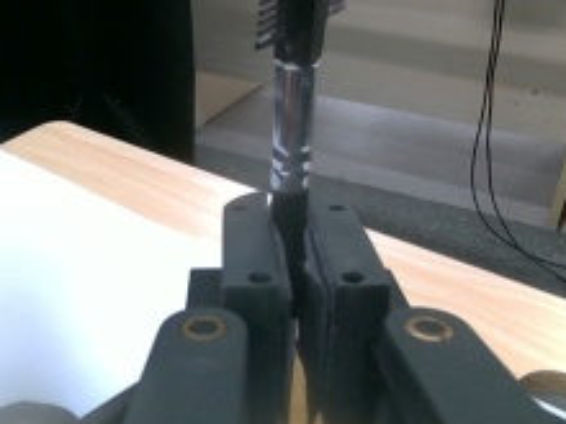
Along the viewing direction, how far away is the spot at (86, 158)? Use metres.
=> 0.535 m
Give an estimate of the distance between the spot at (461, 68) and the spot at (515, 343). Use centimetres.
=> 111.7 cm
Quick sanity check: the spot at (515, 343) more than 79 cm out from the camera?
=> No
